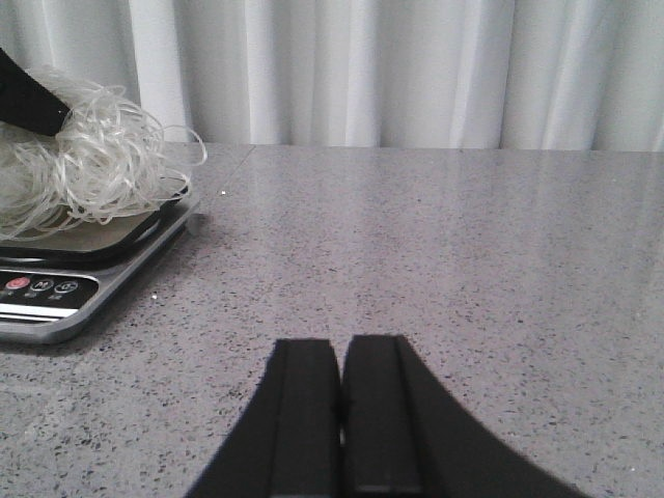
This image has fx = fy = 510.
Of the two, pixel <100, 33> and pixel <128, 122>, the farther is pixel <100, 33>.
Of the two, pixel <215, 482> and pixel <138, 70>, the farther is pixel <138, 70>.
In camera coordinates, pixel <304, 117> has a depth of 27.7 inches.
